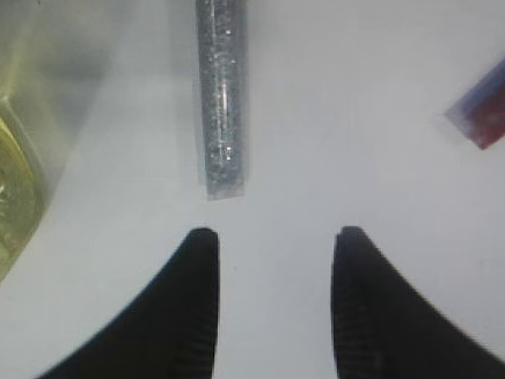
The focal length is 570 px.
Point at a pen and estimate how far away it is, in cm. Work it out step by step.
Location: (217, 67)
Endpoints: (198, 29), (236, 27)
Size in pixels = √((236 − 198)² + (29 − 27)²) = 38 px
True size ≈ 1.3 cm
Depth = focal length × true size / size in pixels = 570 × 1.3 / 38 = 19.5 cm
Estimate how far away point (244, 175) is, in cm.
21.5
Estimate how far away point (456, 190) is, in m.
0.220
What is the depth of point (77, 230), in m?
0.218
